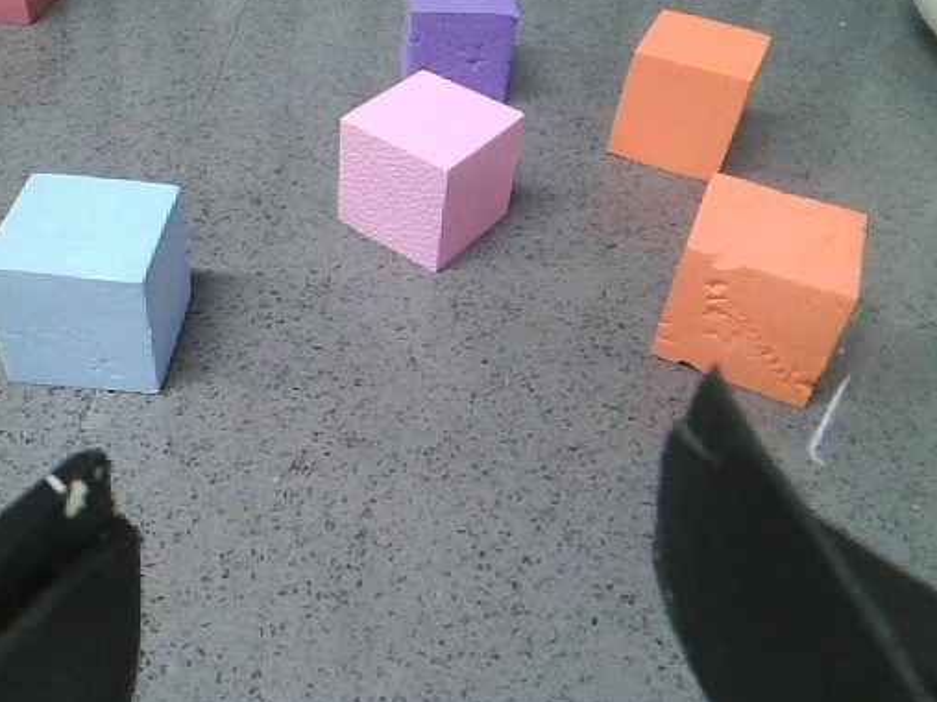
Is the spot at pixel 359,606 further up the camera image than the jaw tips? No.
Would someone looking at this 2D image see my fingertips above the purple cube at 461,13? No.
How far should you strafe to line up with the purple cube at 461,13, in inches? 1.7 in to the right to line up with the purple cube at 461,13.
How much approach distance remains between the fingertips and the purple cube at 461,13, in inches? 16.3 in along the approach axis.
